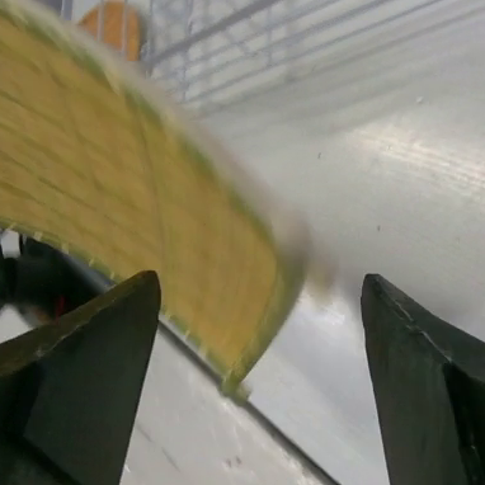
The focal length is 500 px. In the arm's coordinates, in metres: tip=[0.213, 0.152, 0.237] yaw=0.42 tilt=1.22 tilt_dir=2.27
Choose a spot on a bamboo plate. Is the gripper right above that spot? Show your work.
Bamboo plate: at (73, 154)
Spot straight below the gripper: (479, 318)
Offset right in the picture ≈ -0.081 m
Offset up in the picture ≈ 0.056 m
Picture right, in the arm's axes = (cos(yaw), sin(yaw)) = (cos(0.42), sin(0.42)) = (0.913, 0.408)
Picture up, in the arm's axes = (-sin(yaw), cos(yaw)) = (-0.408, 0.913)
Move = offset right × picture right + offset up × picture up = -0.081 × (0.913, 0.408) + 0.056 × (-0.408, 0.913) = (-0.097, 0.018) m
New position = tip + move = (0.213, 0.152) + (-0.097, 0.018) = (0.116, 0.170) m
Length of the move = √((-0.097)² + 0.018²) = 0.099 m
Lined up (within 0.02 m)? 0.099 ≥ 0.02, so no
